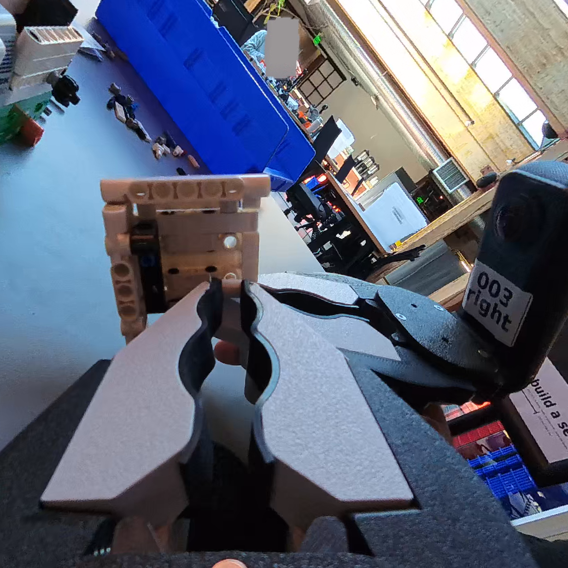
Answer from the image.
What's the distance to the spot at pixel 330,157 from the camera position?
Estimated at 445.1 cm.
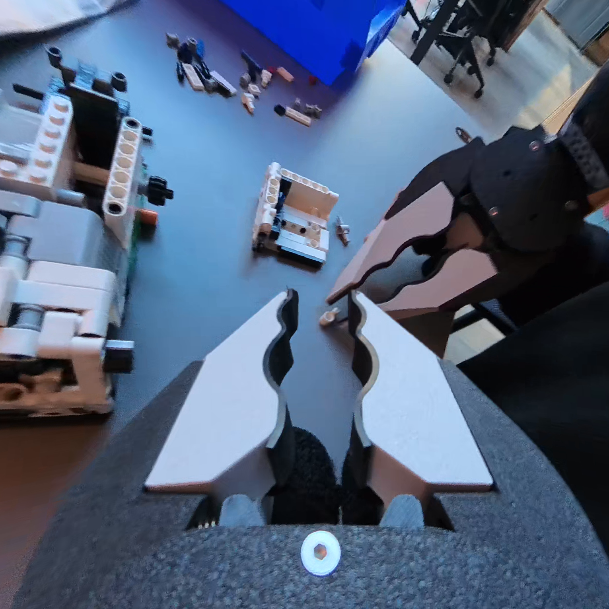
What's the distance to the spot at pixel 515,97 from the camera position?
Estimated at 330.4 cm.
